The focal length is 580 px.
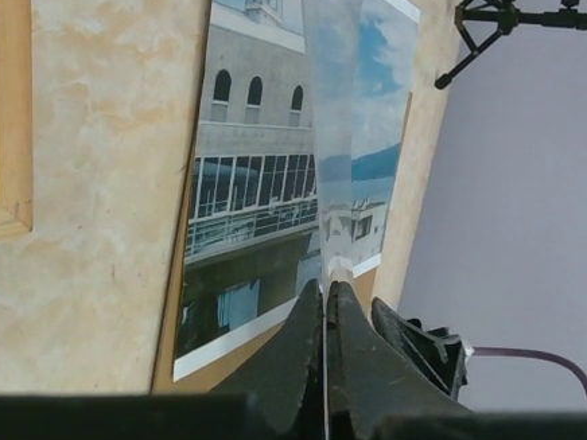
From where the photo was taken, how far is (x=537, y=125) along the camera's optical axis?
0.860m

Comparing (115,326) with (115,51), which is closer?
(115,51)

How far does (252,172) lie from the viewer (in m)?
0.394

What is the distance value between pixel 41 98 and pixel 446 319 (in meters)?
0.764

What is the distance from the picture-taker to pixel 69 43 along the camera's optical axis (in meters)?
0.247

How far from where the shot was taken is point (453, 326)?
2.920 ft

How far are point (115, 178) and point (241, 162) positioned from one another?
10.8 centimetres

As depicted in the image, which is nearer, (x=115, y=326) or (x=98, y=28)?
(x=98, y=28)

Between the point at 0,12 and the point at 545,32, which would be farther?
the point at 545,32

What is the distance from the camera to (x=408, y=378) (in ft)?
0.276

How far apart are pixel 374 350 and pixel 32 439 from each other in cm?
7.0

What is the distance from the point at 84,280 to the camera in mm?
284

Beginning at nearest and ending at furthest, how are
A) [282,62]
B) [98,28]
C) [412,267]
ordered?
[98,28] < [282,62] < [412,267]

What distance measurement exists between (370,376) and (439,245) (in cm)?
84.9

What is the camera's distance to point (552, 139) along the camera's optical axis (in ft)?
2.790

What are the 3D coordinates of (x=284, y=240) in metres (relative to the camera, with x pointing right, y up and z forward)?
(-0.006, -0.016, 0.463)

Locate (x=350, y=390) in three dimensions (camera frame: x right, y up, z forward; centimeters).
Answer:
(0.8, -2.4, 8.0)

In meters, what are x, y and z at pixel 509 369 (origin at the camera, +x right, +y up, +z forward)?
(0.323, -0.223, 0.849)

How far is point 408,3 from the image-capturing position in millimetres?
615

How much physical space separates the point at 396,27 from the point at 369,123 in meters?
0.110

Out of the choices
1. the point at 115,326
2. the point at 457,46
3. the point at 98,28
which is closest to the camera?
the point at 98,28

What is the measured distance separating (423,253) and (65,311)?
70.8 cm

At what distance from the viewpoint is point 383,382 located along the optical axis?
0.082 metres
